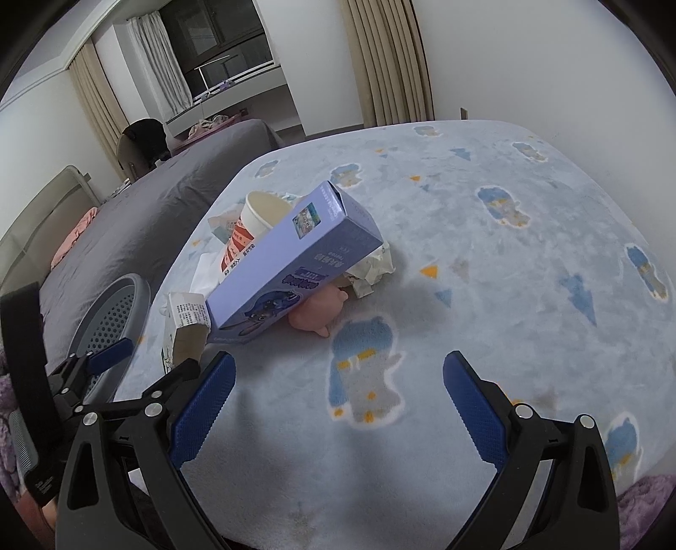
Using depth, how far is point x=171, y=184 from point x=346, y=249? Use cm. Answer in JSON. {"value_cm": 81.4}
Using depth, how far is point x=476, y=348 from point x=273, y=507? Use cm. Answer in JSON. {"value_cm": 17.8}
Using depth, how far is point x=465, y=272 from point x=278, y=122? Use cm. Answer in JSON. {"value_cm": 275.2}
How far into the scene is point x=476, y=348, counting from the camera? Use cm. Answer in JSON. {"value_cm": 16.2}
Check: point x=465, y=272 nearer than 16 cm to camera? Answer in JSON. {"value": false}
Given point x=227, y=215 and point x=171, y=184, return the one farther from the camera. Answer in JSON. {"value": "point x=171, y=184"}
